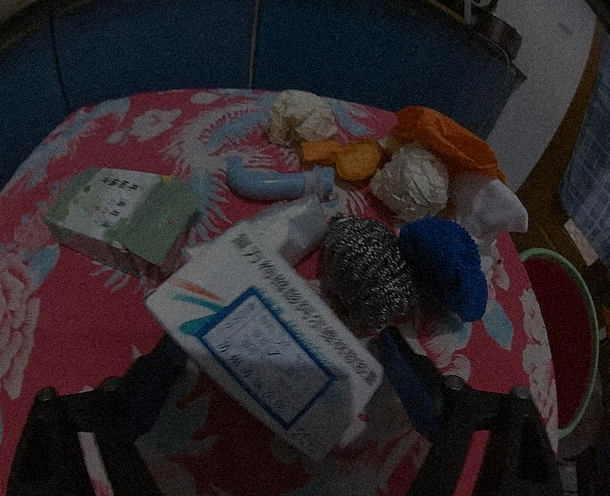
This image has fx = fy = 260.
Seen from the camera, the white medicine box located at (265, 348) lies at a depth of 8 centimeters.
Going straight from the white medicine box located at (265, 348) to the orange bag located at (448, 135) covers 16 centimeters.
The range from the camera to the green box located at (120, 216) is 12 centimeters.
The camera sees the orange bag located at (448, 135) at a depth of 14 centimeters.
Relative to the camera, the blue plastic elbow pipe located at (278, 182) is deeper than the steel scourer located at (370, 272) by 5 centimeters.
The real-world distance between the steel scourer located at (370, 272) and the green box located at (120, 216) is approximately 13 centimeters.
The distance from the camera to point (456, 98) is 73 centimeters.
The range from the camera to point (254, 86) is 48 centimeters.
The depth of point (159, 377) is 7 centimeters.
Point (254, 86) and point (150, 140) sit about 37 centimeters from each other.
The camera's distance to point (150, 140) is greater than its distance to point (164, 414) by 12 centimeters.
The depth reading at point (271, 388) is 8 centimeters.
